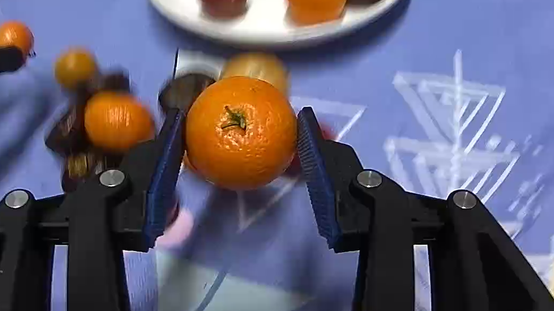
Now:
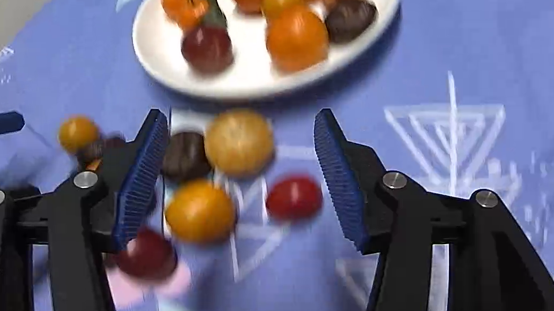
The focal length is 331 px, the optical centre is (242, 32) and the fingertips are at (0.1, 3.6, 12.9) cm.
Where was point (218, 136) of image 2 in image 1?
[236, 75]
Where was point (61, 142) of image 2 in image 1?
[57, 75]
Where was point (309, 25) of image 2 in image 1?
out of view
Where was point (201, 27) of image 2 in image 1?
out of view
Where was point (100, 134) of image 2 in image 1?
[100, 68]
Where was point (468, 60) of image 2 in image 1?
[473, 42]
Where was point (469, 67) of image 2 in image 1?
[473, 47]
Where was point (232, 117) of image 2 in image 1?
[250, 60]
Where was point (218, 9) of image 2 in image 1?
out of view
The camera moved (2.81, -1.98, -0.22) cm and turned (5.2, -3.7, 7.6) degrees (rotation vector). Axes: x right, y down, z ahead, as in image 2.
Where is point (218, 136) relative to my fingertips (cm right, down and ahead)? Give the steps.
In image 1: (236, 75)
Lens distortion: small
Without the rotation = (236, 75) rotated by (-5.2, 3.7, -7.6) degrees = (265, 105)
Disparity in x = 265 - 218 = 47 px
Pixels from centre = 265 - 242 = 23 px
Depth = (focal length * move right - pixels from centre * move ahead) / disparity = (331 * 2.81 - 23 * (-0.22)) / 47 = (930.11 - (-5.06)) / 47 = 935.17 / 47 = 19.9 cm
Right of the camera: about -1.5 cm
Down from the camera: about 6.4 cm
From the fingertips = (right, down, depth) - fingertips = (-1.5, 6.4, 19.9) - (0.1, 3.6, 12.9) = (-1.6, 2.8, 7.0) cm
Between the fingers? no
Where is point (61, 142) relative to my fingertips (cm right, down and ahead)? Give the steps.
In image 1: (57, 75)
Lens distortion: too large to triangulate
Depth: about 23.8 cm
Right of the camera: about -15.3 cm
Down from the camera: about 9.3 cm
From the fingertips = (right, down, depth) - fingertips = (-15.3, 9.3, 23.8) - (0.1, 3.6, 12.9) = (-15.4, 5.7, 10.9) cm
Between the fingers? no
